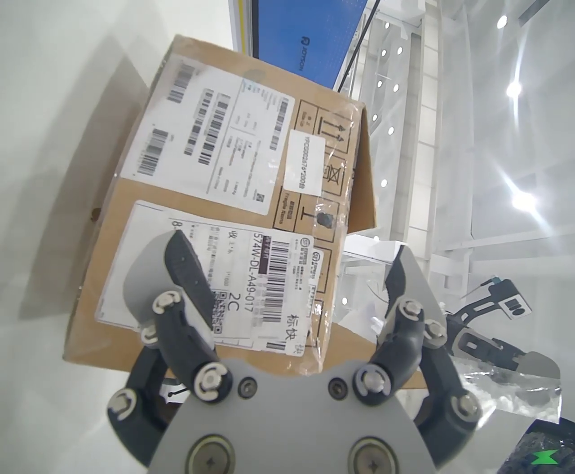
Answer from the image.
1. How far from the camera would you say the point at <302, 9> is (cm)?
177cm
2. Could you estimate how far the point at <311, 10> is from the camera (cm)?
177cm
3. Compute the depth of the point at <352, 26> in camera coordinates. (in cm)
182cm
